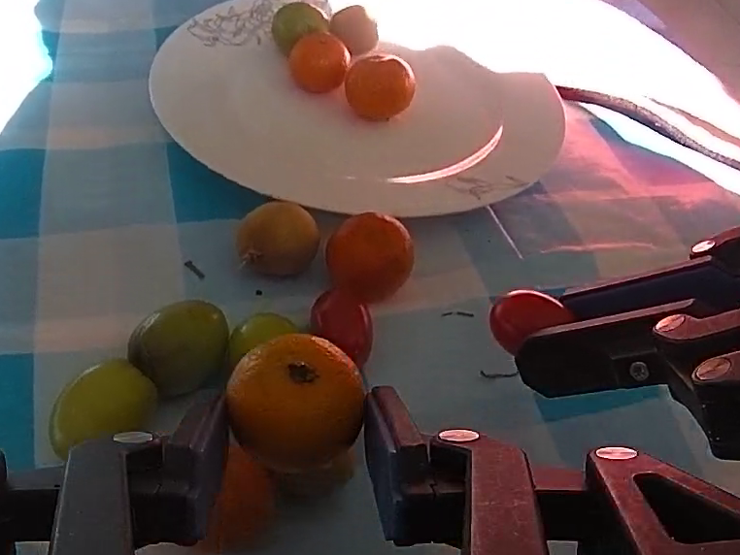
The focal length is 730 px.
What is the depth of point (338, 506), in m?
0.21
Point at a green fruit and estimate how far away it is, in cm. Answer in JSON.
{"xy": [180, 347], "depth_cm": 22.2}
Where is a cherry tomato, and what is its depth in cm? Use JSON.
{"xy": [336, 304], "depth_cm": 24.5}
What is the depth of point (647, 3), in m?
1.36
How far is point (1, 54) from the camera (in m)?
0.37
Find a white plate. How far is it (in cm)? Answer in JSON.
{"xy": [476, 137], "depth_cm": 33.8}
